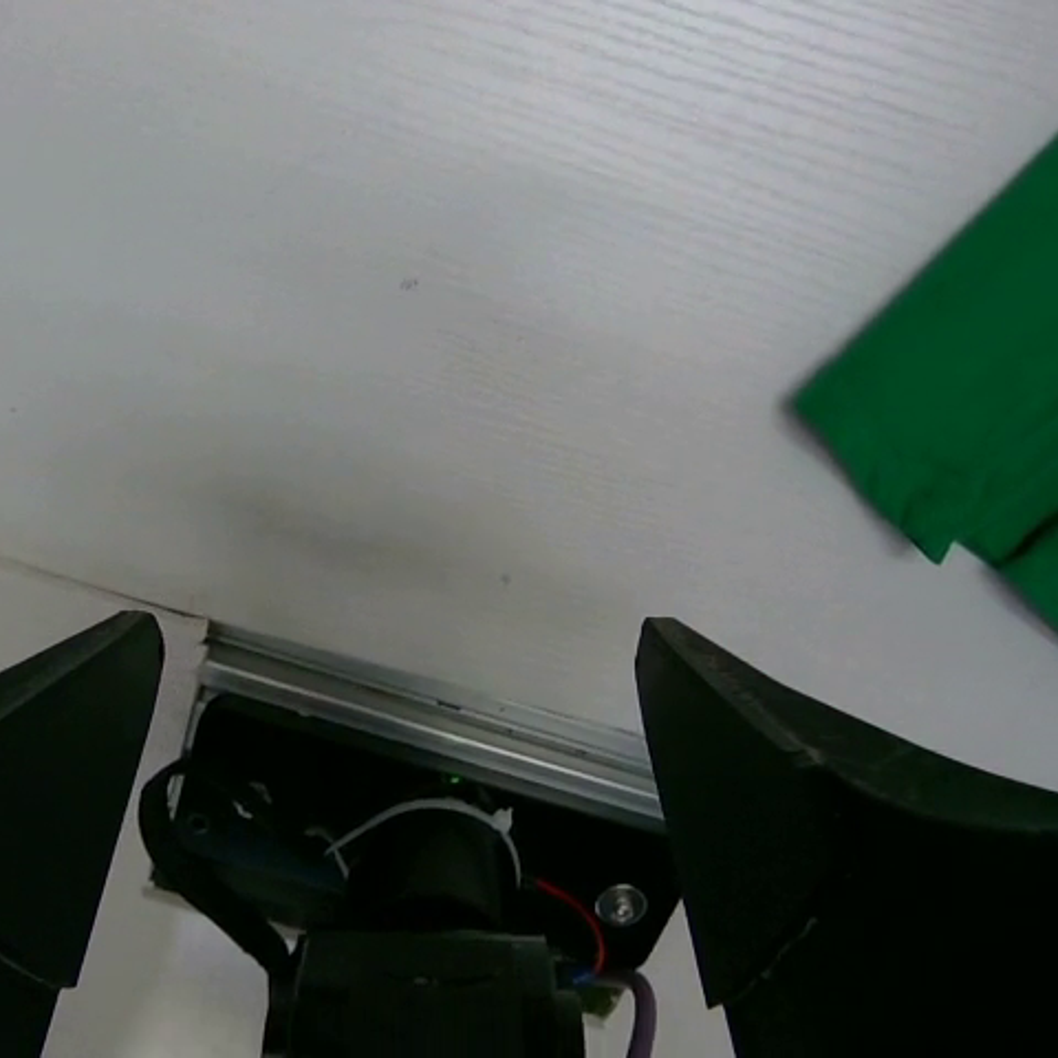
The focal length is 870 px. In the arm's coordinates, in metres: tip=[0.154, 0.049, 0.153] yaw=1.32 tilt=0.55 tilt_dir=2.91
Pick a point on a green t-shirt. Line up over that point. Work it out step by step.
Green t-shirt: pixel (981, 413)
Spot straight below the gripper: (419, 443)
Error right in the picture ≈ 0.179 m
Error up in the picture ≈ 0.013 m
Picture right, in the arm's axes = (cos(yaw), sin(yaw)) = (cos(1.32), sin(1.32)) = (0.248, 0.969)
Picture up, in the arm's axes = (-sin(yaw), cos(yaw)) = (-0.969, 0.248)
Move = error right · picture right + error up · picture up = 0.179 · (0.248, 0.969) + 0.013 · (-0.969, 0.248) = (0.032, 0.177) m
New position = tip + move = (0.154, 0.049) + (0.032, 0.177) = (0.186, 0.226) m
Length of the move = √(0.032² + 0.177²) = 0.180 m
Lined up already (within 0.02 m)? 0.180 ≥ 0.02, so no
